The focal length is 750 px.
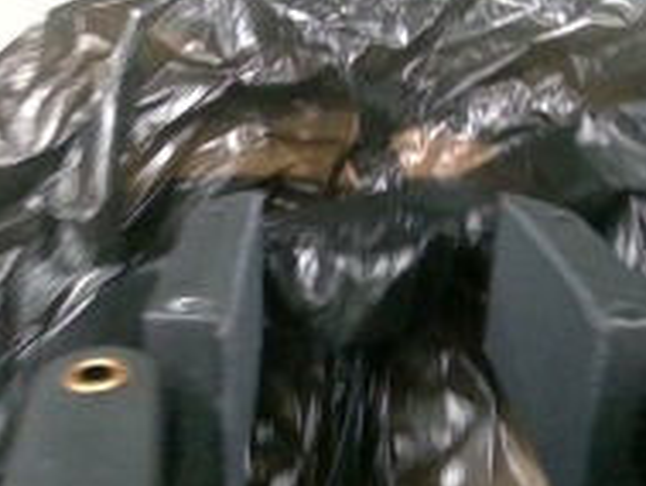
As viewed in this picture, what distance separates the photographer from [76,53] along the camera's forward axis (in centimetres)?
13.9

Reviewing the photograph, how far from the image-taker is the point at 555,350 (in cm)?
8.2

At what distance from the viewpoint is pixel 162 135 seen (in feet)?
0.43

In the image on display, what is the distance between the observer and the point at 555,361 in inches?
3.24

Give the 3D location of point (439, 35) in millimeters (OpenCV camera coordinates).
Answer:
(23, -41, 145)

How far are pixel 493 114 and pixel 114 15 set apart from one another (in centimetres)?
7.6

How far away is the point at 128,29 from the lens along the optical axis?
0.14 metres

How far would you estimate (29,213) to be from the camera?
121 mm

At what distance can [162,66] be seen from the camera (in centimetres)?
14.1

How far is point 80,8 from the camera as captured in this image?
0.14 metres

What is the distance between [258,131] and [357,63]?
0.02 m

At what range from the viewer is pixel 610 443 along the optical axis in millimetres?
76

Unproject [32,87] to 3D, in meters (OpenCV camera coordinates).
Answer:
(-0.054, -0.029, 0.135)

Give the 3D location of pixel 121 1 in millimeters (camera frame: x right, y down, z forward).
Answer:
(-40, -47, 142)
